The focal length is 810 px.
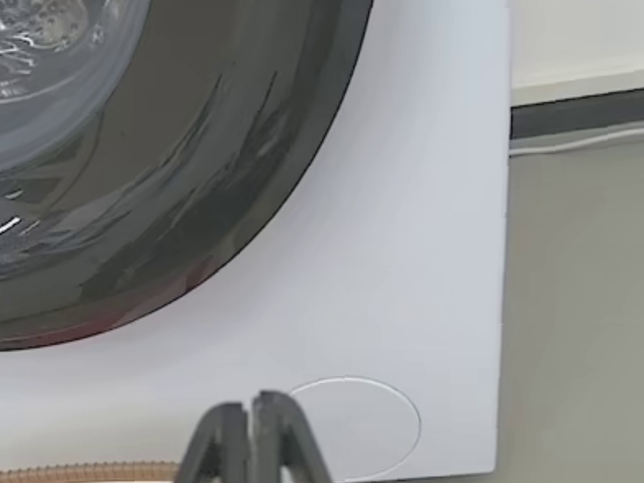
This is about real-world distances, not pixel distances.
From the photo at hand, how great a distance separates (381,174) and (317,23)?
0.358ft

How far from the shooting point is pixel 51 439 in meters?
0.553

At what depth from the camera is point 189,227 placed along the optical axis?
40.7cm

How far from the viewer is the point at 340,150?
42.6cm

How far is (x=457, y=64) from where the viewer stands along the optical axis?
40.2 centimetres

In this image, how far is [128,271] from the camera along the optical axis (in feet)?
1.388

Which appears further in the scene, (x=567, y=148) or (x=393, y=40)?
(x=567, y=148)

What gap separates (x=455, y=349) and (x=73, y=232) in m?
0.246

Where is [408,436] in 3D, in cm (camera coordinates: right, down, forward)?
(6.0, 13.6, 55.9)

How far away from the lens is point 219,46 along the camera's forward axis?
1.180 ft

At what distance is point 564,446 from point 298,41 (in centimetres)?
40.5

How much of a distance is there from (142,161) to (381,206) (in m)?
0.133

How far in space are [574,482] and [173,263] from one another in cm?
35.0

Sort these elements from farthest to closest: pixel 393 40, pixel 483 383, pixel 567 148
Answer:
pixel 567 148 → pixel 483 383 → pixel 393 40

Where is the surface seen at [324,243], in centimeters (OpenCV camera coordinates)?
(0.1, 0.3, 45.9)

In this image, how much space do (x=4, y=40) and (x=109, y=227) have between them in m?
0.115

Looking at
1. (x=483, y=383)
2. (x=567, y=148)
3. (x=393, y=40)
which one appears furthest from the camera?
(x=567, y=148)

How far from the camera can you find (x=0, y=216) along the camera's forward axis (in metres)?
0.417

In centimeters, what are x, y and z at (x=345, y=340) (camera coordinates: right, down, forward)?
(1.5, 6.3, 50.3)

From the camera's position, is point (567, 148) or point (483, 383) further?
point (567, 148)

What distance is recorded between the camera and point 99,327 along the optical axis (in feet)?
1.477

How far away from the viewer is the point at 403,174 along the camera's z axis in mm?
435
